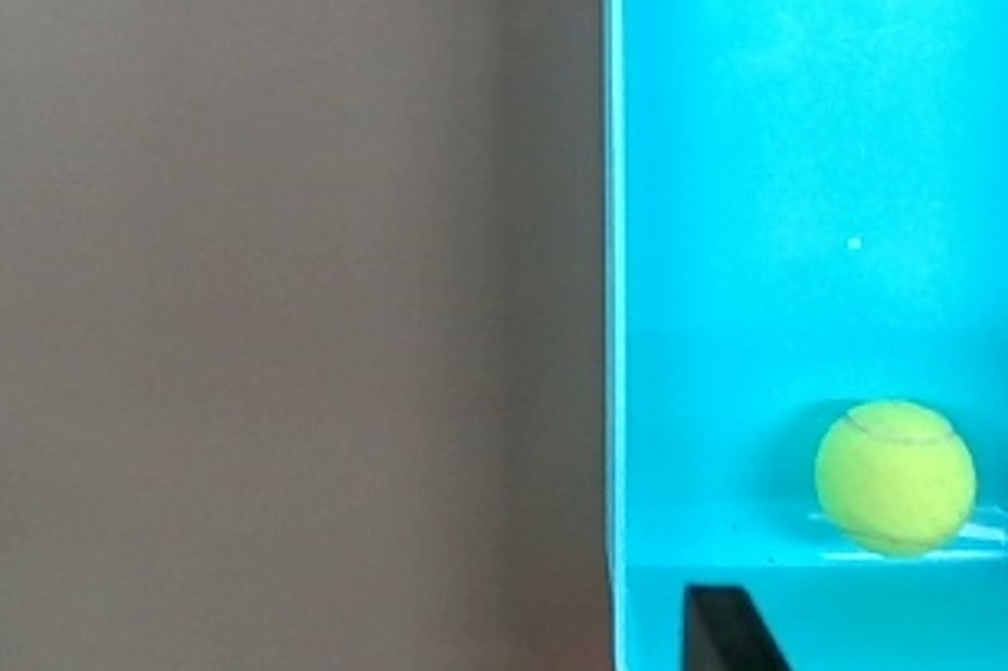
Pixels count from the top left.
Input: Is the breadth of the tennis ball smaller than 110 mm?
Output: yes
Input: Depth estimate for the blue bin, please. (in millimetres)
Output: 567
